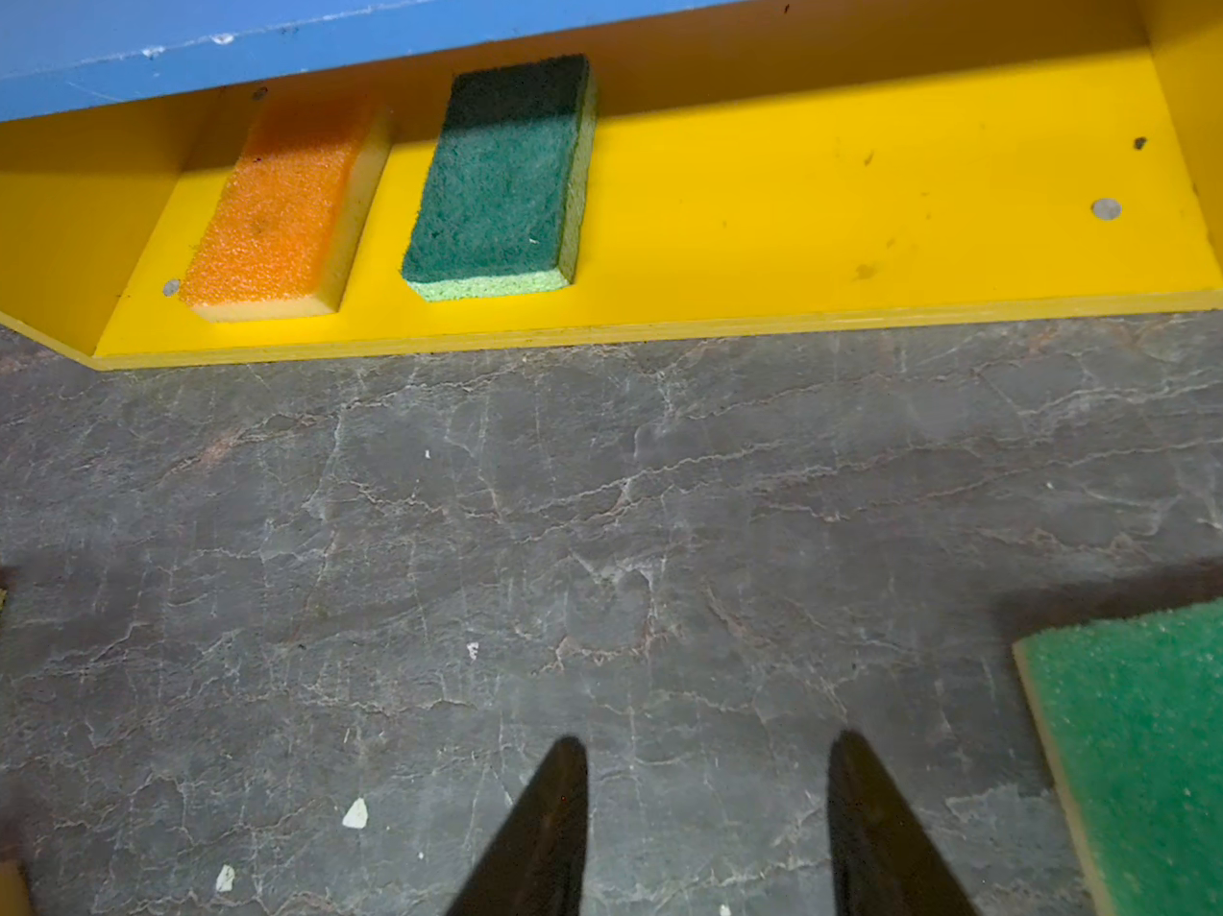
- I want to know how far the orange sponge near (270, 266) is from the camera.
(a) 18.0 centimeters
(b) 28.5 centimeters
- b
